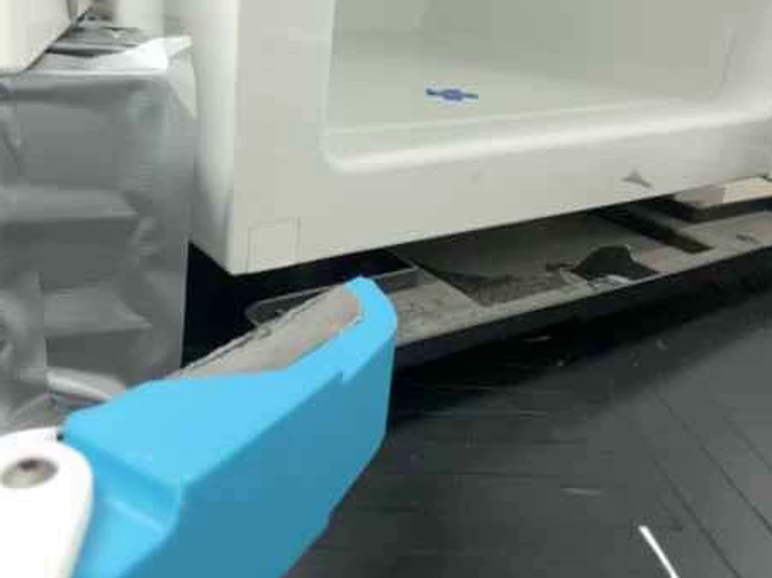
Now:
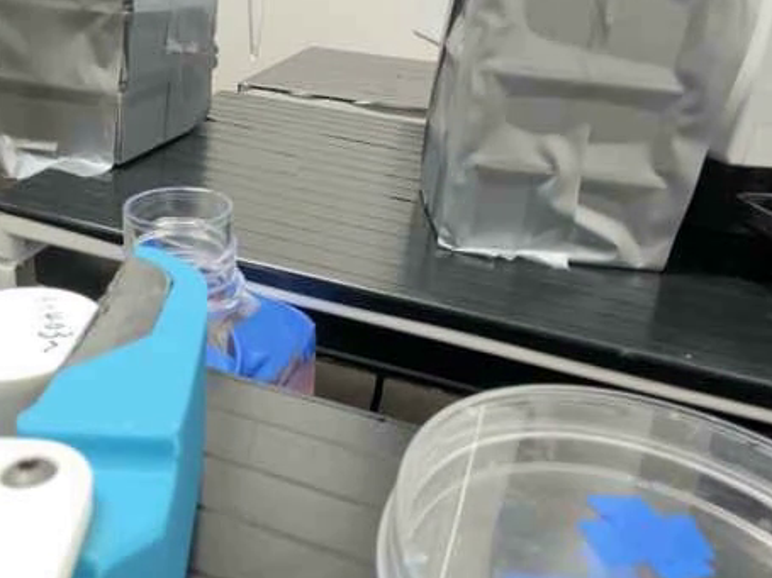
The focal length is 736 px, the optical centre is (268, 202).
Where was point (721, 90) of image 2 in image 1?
[182, 206]
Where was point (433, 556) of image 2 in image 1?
out of view
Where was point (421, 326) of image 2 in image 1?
out of view
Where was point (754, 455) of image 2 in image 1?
out of view
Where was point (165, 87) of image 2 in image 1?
out of view
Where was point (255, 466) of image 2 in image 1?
out of view
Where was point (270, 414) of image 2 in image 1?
out of view
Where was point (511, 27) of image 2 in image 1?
out of view
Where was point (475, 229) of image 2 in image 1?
out of view
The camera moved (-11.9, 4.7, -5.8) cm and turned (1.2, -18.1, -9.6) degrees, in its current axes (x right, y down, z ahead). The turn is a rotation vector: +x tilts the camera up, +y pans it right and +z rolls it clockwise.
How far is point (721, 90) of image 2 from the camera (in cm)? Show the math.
Match in image 1: (182, 206)
Lens distortion: small
Corrected for the turn = (182, 206) rotated by (-1.2, 18.1, 9.6) degrees = (415, 227)
Shift in x = 415 - 721 = -306 px
Pixels from centre = 415 - 268 = 147 px
Depth = (focal length · move right - pixels from centre · move ahead) / shift = (736 · (-11.9) - 147 · (-5.8)) / (-306) = (-8758.4 - (-852.6)) / (-306) = -7905.8 / (-306) = 25.8 cm
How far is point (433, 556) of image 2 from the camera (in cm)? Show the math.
Match in image 1: out of view, so can't triangulate
Estimated depth ≈ 13.1 cm
